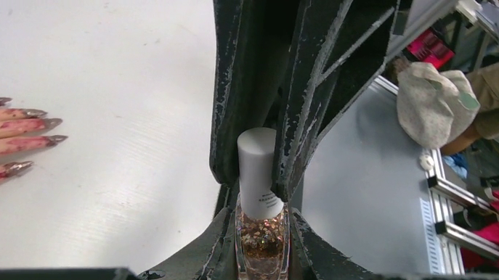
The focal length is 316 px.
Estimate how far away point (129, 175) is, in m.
0.416
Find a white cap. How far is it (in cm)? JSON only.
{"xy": [258, 163], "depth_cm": 10.1}
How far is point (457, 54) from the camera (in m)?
2.481
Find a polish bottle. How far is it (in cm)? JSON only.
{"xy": [263, 250], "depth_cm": 11.6}
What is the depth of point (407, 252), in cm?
64.3
